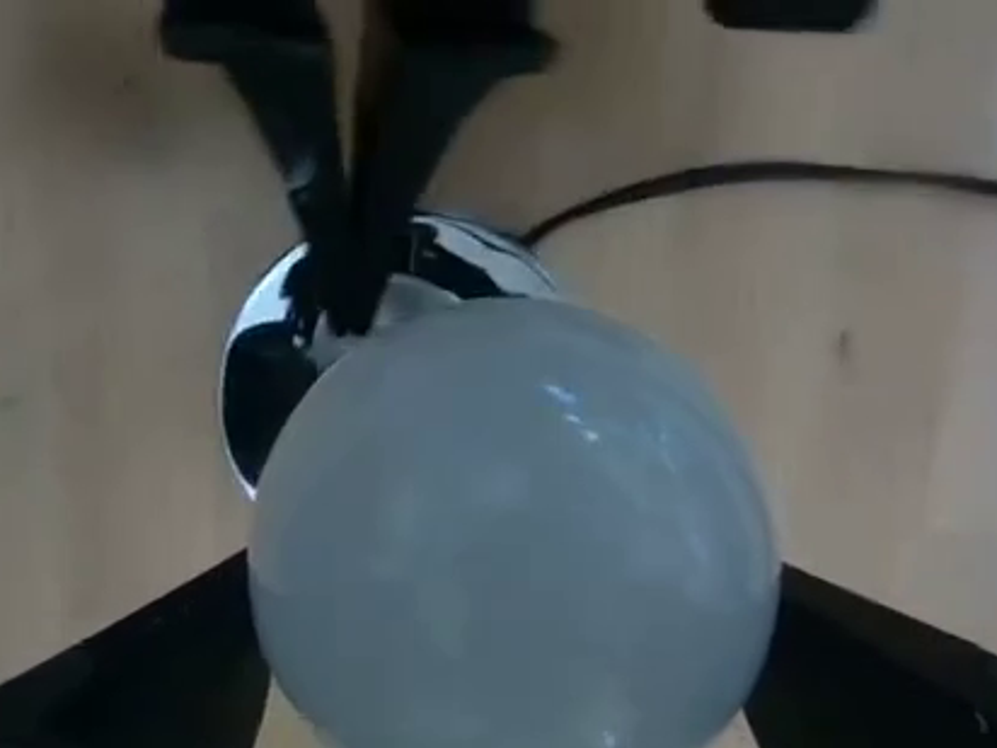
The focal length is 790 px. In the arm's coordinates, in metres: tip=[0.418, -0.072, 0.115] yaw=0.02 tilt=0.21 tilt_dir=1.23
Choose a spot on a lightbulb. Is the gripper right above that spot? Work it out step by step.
Lightbulb: at (514, 557)
Going straight down, the gripper lands at: (495, 575)
Offset right in the picture ≈ -0.003 m
Offset up in the picture ≈ 0.012 m
Picture right, in the arm's axes = (cos(yaw), sin(yaw)) = (cos(0.02), sin(0.02)) = (1.000, 0.020)
Picture up, in the arm's axes = (-sin(yaw), cos(yaw)) = (-0.020, 1.000)
Move = offset right × picture right + offset up × picture up = -0.003 × (1.000, 0.020) + 0.012 × (-0.020, 1.000) = (-0.003, 0.012) m
New position = tip + move = (0.418, -0.072) + (-0.003, 0.012) = (0.415, -0.060) m
Length of the move = √((-0.003)² + 0.012²) = 0.012 m
Lined up (within 0.02 m)? 0.012 < 0.02, so yes
